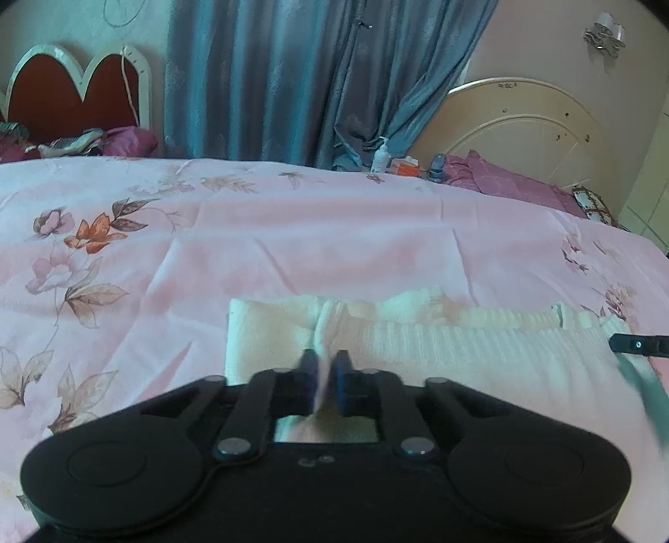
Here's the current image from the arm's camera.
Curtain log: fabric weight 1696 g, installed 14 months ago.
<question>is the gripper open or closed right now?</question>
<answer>The gripper is nearly closed, with only a narrow gap between its fingers.</answer>
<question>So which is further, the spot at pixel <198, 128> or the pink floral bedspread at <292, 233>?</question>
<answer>The spot at pixel <198, 128> sits farther back.</answer>
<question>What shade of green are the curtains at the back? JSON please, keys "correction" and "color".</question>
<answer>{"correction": "the curtains aren't green", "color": "blue-grey"}</answer>
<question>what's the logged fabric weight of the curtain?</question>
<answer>The curtain's fabric weight is logged as 1696 g.</answer>
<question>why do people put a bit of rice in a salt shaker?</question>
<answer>The rice absorbs moisture so the salt doesn't clump.</answer>
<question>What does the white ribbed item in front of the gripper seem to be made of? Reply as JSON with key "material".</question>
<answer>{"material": "knit fabric"}</answer>
